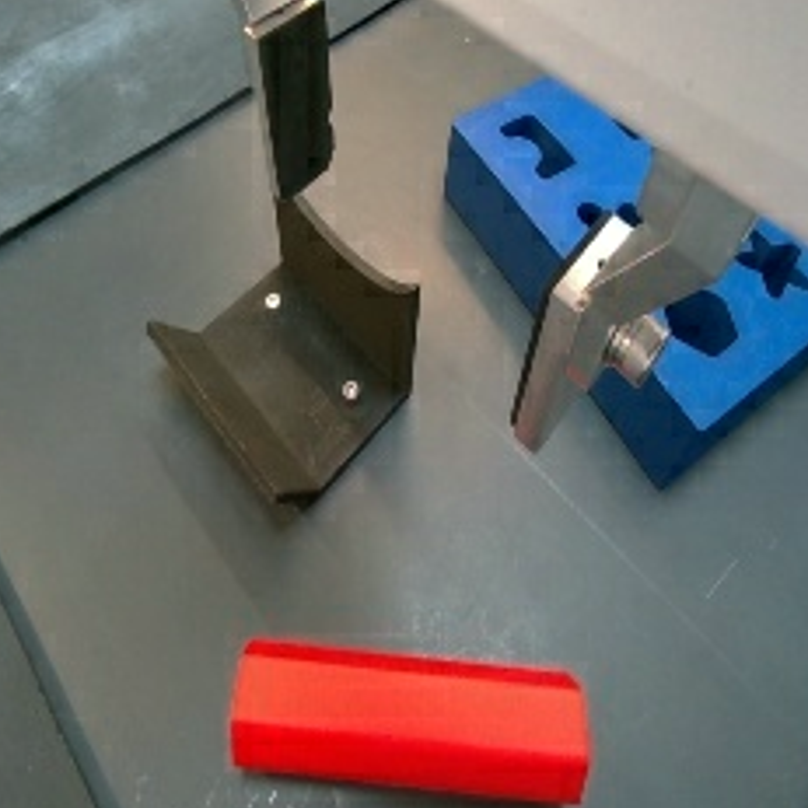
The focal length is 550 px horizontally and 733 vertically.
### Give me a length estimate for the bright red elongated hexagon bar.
15.2 cm.

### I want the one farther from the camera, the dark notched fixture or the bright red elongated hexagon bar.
The dark notched fixture.

